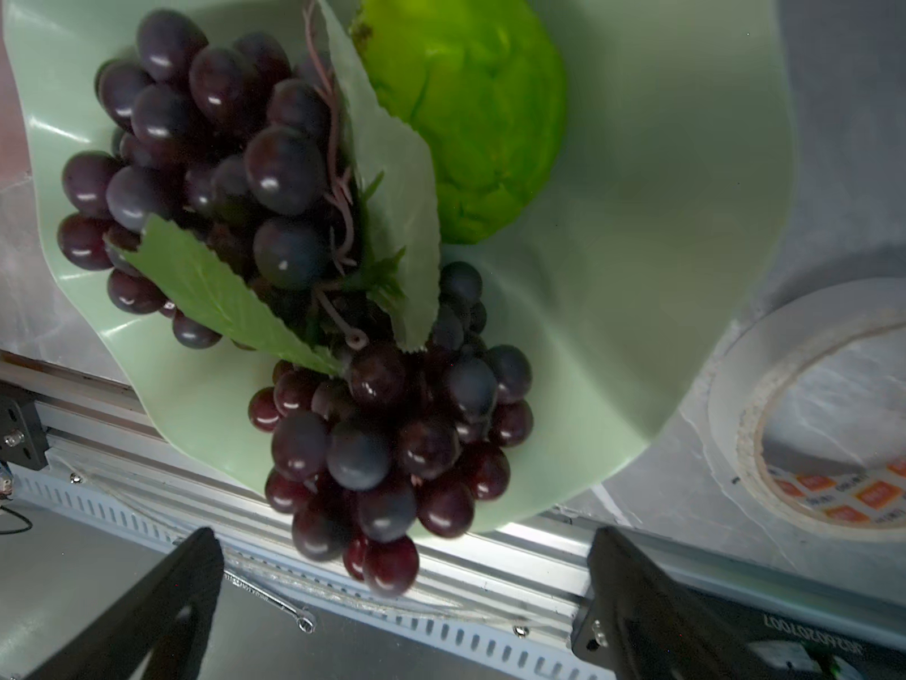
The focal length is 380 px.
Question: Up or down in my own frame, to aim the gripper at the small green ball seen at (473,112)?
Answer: up

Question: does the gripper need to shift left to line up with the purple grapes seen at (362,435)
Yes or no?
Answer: yes

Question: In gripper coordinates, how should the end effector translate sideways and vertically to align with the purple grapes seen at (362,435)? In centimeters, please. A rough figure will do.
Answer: left: 1, then up: 2

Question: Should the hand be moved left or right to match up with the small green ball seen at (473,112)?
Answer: right

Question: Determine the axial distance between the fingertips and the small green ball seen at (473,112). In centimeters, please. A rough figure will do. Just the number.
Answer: 4

